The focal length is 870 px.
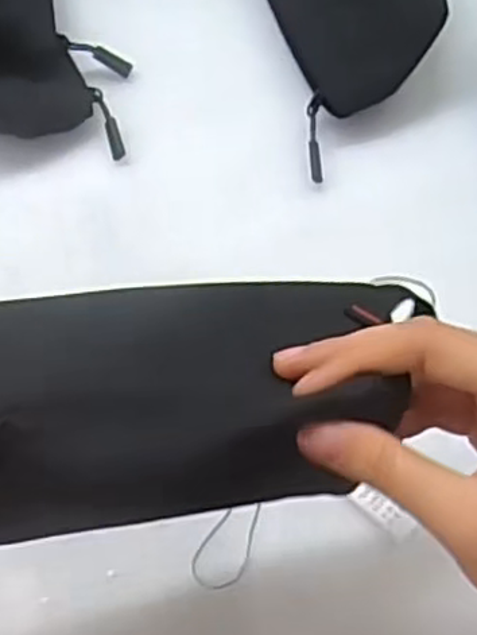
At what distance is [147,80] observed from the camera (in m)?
0.52

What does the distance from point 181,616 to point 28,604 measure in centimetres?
7.5

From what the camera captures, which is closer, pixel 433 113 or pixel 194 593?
pixel 194 593

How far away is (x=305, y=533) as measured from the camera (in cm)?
44.7

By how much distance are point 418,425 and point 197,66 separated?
289mm

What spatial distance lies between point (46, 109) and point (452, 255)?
0.24 m

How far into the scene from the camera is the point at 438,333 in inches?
10.79

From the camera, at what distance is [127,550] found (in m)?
0.44

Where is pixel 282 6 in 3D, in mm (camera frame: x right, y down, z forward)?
(26, -186, 523)

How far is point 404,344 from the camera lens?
0.28 metres

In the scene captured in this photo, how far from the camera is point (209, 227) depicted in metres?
0.50

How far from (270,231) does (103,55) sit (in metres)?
0.14

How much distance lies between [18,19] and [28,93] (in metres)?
0.04

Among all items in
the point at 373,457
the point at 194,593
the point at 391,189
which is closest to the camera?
the point at 373,457

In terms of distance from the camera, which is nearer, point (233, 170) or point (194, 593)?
point (194, 593)

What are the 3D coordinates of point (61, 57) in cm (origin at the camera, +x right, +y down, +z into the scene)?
(-10.1, -14.8, 49.5)

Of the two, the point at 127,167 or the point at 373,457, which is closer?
the point at 373,457

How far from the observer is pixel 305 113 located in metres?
0.50

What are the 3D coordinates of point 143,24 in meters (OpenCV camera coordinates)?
(-0.057, -0.175, 0.523)

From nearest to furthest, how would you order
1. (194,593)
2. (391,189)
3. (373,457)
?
(373,457) → (194,593) → (391,189)

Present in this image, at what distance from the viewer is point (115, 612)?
430mm

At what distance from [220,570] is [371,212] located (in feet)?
0.69

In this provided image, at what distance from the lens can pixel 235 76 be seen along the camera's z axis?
0.52 m
